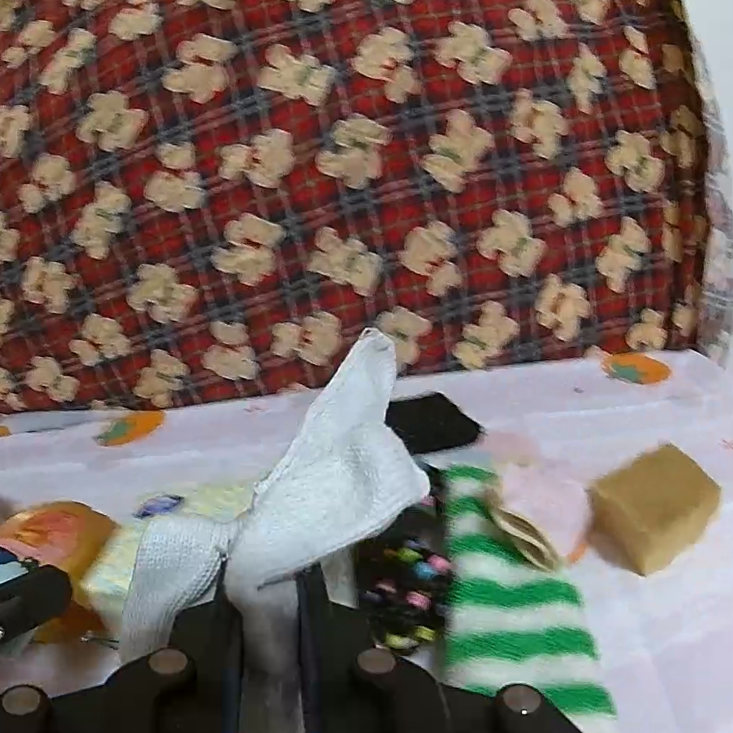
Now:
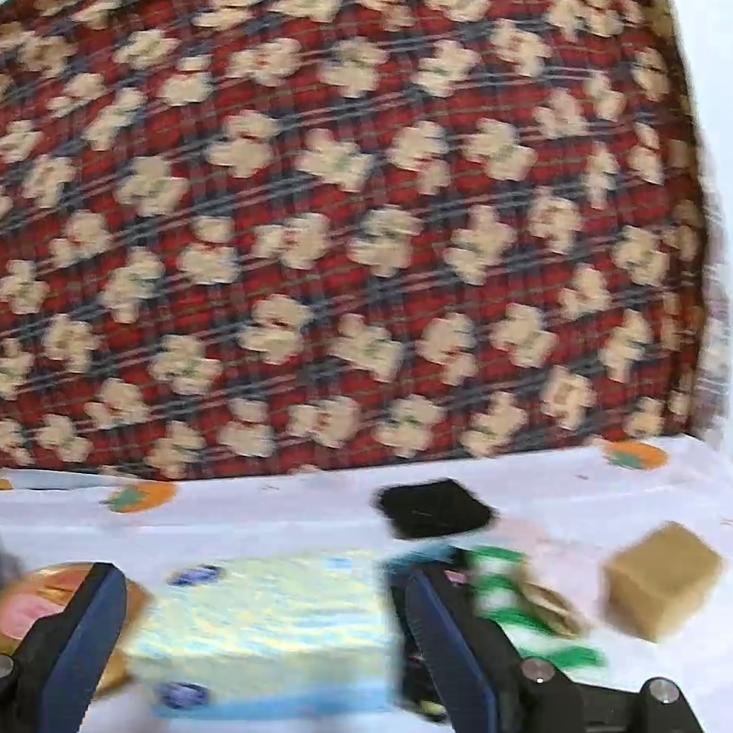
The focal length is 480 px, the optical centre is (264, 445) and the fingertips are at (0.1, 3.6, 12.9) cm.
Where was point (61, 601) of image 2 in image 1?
[30, 543]
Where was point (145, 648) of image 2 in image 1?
[105, 584]
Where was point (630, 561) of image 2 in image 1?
[617, 486]
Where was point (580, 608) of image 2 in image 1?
[551, 539]
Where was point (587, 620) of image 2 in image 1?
[560, 551]
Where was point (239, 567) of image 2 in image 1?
[199, 496]
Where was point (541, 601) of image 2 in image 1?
[512, 529]
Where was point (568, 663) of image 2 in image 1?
[538, 599]
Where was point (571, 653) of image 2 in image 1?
[542, 588]
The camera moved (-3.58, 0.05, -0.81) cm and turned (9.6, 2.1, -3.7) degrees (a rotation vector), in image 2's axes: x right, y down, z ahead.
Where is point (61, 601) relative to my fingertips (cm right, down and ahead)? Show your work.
Same point in image 1: (30, 543)
Lens distortion: large, but it has little effect on this depth
Corrected for the turn = (30, 543) rotated by (-9.6, -2.1, 3.7) degrees = (-13, 616)
Shift in x = -13 − 61 = -74 px
Pixels from centre = -13 − 264 = -277 px
Depth = (focal length × move right − pixels from centre × move ahead) ÷ shift = (480 × (-3.58) − (-277) × (-0.81)) ÷ (-74) = (-1718.4 − 224.37) ÷ (-74) = -1942.77 ÷ (-74) = 26.3 cm
Right of the camera ≈ -12.3 cm
Down from the camera ≈ 9.5 cm
Offset = (right, down, depth) − fingertips = (-12.3, 9.5, 26.3) − (0.1, 3.6, 12.9) = (-12.4, 5.9, 13.4) cm
Between the fingers? no
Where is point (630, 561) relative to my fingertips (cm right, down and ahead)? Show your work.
Same point in image 1: (617, 486)
Lens distortion: too large to triangulate
Depth by eye ≈ 22.1 cm
Right of the camera ≈ 22.2 cm
Down from the camera ≈ 7.0 cm
Offset = (right, down, depth) − fingertips = (22.2, 7.0, 22.1) − (0.1, 3.6, 12.9) = (22.1, 3.4, 9.2) cm
Between the fingers? no
